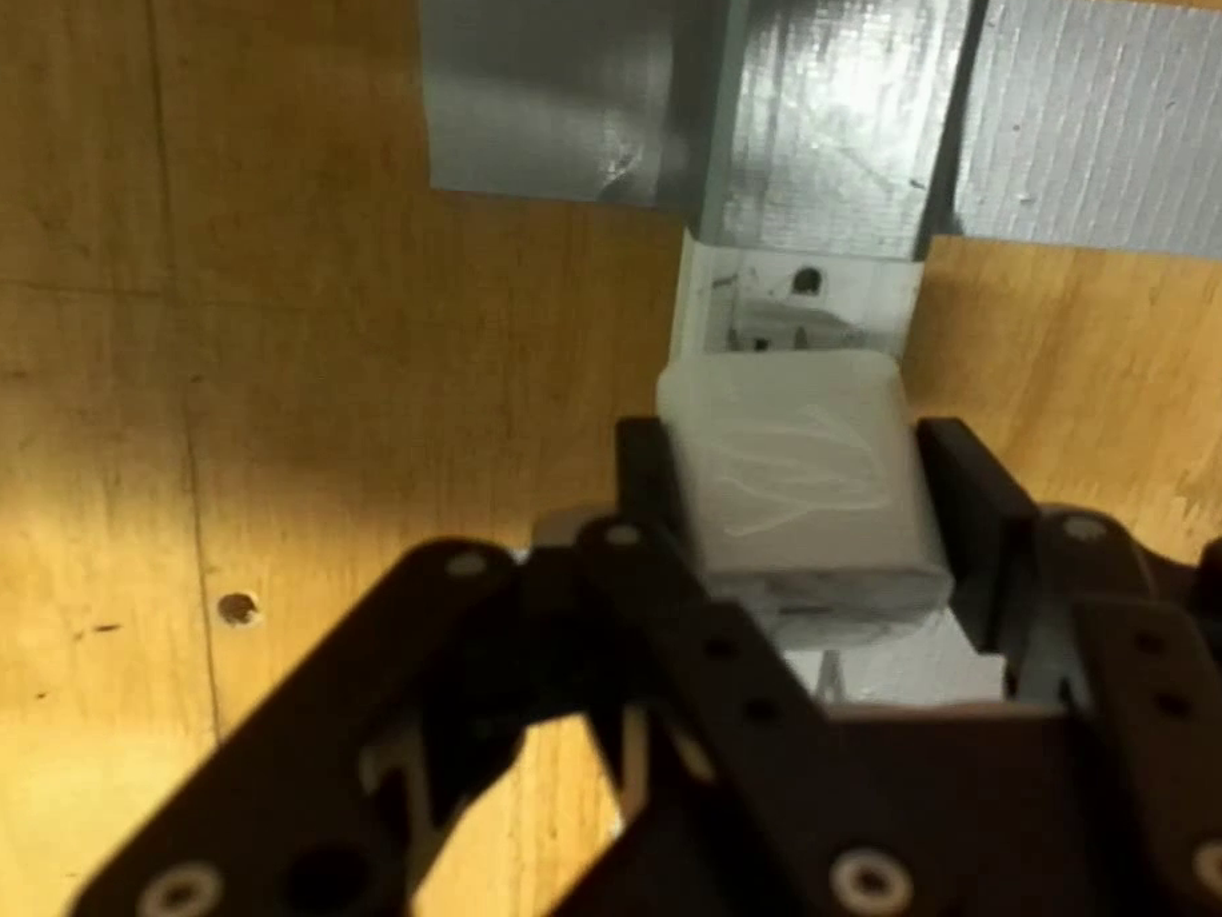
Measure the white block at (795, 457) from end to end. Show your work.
Actual size ≈ 5.1 cm
Opposite edges: (769, 353), (843, 645)
Apparent size = √((843 - 769)² + (645 - 353)²) = 301 px
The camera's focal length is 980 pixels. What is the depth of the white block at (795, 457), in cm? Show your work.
Distance from the camera = focal length · actual size / apparent size = 980 · 5.1 / 301 = 16.6 cm
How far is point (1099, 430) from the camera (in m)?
0.227
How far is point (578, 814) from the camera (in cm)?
27.5
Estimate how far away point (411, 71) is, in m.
0.190
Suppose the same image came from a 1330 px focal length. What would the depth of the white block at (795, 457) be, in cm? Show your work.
Distance from the camera = focal length · actual size / apparent size = 1330 · 5.1 / 301 = 22.5 cm
